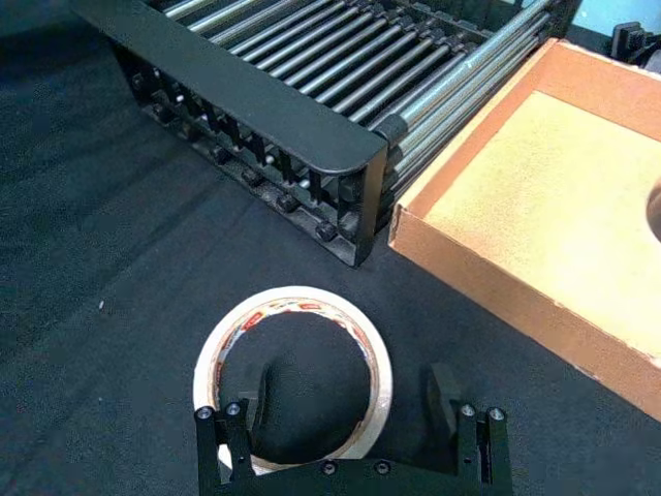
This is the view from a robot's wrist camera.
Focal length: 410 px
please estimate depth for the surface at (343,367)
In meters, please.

0.200 meters.

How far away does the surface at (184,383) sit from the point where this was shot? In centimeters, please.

19.6 centimeters.

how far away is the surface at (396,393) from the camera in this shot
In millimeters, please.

192 millimeters.

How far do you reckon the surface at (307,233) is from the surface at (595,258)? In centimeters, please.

16.7 centimeters.

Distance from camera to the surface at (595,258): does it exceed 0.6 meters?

No.

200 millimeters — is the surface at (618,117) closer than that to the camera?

No.

